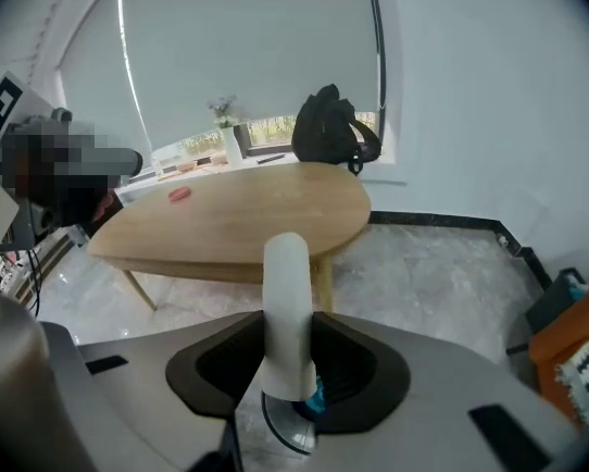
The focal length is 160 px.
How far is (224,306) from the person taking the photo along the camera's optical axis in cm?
66.5

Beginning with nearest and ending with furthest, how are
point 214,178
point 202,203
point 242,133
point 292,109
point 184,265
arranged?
point 184,265 < point 202,203 < point 214,178 < point 292,109 < point 242,133

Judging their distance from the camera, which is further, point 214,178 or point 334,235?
point 214,178

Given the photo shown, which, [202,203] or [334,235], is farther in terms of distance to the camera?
[202,203]

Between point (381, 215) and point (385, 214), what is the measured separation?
0.020 m

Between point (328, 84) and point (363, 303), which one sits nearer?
point (363, 303)

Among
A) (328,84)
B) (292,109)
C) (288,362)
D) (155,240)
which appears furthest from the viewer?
(292,109)

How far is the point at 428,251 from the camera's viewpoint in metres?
0.742

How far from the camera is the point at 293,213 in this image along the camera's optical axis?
0.318m

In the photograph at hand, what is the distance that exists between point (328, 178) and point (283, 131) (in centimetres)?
82.6

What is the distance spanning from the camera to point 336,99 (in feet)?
1.864

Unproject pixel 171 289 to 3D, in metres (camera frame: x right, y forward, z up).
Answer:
(-0.669, 0.747, -0.298)

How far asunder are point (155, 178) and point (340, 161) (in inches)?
61.61

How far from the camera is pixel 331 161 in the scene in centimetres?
71.3

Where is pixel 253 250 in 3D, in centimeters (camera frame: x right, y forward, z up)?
(-6.4, 25.2, -2.3)

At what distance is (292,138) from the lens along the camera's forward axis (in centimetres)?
72.2

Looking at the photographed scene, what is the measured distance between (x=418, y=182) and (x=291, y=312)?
3.187 feet

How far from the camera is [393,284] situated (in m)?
0.642

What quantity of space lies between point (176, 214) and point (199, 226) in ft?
0.466

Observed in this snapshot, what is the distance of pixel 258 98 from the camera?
0.770m

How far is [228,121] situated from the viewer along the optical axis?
757 mm

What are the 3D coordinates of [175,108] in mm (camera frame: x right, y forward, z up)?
(-833, 809, 892)

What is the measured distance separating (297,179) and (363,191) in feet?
0.621
